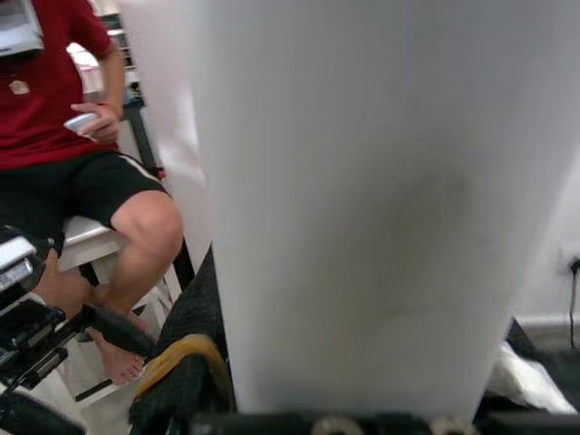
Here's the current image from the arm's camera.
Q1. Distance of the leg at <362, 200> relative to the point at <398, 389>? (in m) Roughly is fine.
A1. 0.04

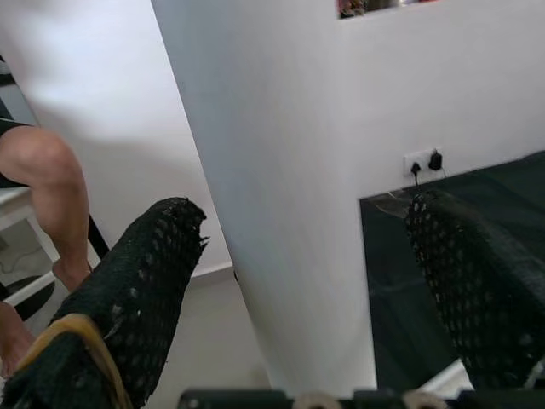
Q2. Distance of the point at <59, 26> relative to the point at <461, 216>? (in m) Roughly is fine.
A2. 1.01

